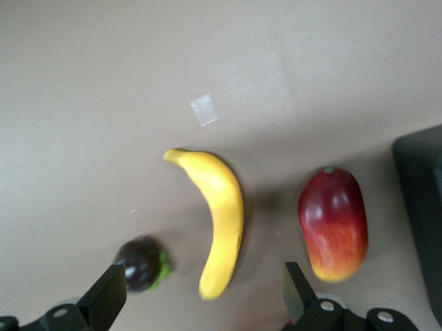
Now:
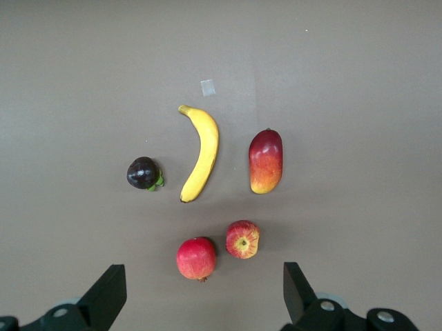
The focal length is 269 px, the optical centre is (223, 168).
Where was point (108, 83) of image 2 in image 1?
[56, 137]
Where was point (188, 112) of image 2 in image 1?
[180, 160]
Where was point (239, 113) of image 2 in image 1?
[268, 142]
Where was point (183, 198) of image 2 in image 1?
[205, 296]
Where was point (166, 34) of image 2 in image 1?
[115, 36]
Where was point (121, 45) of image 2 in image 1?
[57, 73]
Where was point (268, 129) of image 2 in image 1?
[328, 169]
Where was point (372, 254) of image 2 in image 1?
out of view
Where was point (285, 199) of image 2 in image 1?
[377, 271]
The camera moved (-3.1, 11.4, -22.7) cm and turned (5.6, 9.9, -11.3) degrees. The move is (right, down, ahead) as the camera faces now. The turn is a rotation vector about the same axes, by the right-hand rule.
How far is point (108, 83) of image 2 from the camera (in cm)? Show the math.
Match in image 1: (56, 137)
Lens distortion: small
Corrected for the turn = (56, 137) rotated by (-5.6, -9.9, 11.3) degrees = (-5, 120)
Disparity in x = -5 - 108 = -113 px
Pixels from centre = -5 - 223 = -228 px
Depth = (focal length * move right - pixels from centre * move ahead) / disparity = (269 * (-3.1) - (-228) * (-22.7)) / (-113) = (-833.9 - 5175.6) / (-113) = -6009.5 / (-113) = 53.2 cm
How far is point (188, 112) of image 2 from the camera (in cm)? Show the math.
Match in image 1: (180, 160)
Lens distortion: small
Corrected for the turn = (180, 160) rotated by (-5.6, -9.9, 11.3) degrees = (131, 173)
Disparity in y = 173 - 112 = 61 px
Pixels from centre = 173 - 168 = 5 px
Depth = (focal length * move down - pixels from centre * move ahead) / disparity = (269 * 11.4 - 5 * (-22.7)) / 61 = (3066.6 - (-113.5)) / 61 = 3180.1 / 61 = 52.1 cm
